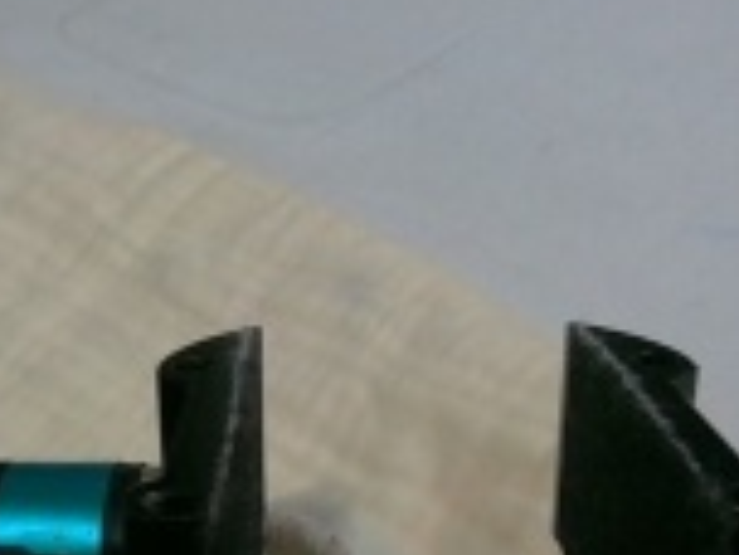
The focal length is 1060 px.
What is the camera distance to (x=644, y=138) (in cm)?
30.3

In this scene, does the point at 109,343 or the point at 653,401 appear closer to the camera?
the point at 653,401

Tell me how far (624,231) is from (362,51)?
129mm

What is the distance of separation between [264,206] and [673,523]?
219 millimetres

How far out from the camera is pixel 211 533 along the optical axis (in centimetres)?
7.2

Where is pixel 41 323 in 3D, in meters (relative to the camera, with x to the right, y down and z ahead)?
(-0.081, 0.012, 0.258)

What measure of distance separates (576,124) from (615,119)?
0.036 feet

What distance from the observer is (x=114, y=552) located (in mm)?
75

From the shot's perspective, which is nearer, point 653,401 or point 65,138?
point 653,401

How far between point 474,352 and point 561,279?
0.03m

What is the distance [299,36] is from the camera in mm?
373

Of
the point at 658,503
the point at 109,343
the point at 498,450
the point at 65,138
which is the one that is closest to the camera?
the point at 658,503

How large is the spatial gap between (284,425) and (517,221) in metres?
0.09

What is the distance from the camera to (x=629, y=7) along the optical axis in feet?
1.21

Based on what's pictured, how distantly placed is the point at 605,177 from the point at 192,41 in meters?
0.16

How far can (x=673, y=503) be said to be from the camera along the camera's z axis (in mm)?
79

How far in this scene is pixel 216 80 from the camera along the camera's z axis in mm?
353

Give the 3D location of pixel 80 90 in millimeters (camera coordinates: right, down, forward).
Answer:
(-97, -62, 355)

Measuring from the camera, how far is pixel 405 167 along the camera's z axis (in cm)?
30.0

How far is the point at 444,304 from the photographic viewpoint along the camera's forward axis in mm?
251

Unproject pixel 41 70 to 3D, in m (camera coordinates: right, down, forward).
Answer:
(-0.115, -0.072, 0.370)

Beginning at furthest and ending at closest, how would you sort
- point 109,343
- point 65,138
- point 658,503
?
point 65,138
point 109,343
point 658,503
